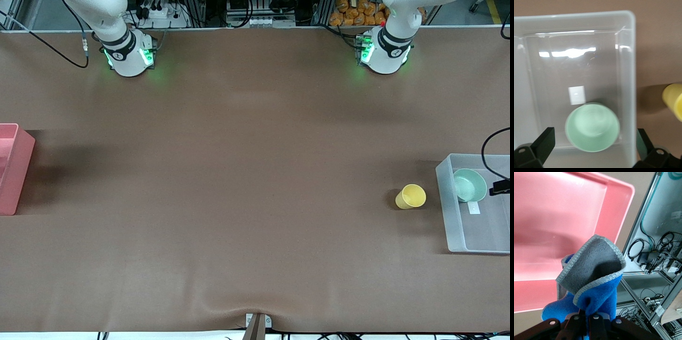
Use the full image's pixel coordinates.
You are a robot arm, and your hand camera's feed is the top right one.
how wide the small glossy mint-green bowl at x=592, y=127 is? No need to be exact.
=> About 12 cm.
